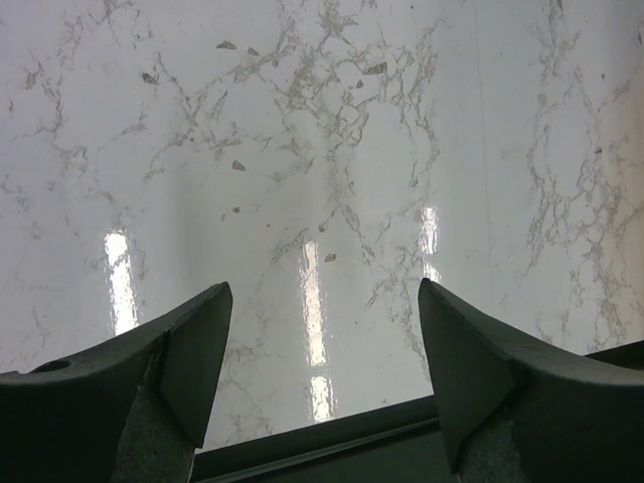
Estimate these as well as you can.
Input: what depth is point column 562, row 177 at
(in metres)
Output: Depth: 0.418 metres.
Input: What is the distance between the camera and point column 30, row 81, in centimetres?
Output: Depth: 25.5 centimetres.
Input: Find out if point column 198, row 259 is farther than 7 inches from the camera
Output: yes
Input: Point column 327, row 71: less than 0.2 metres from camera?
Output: no
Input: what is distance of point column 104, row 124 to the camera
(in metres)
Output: Somewhere near 0.271 metres.
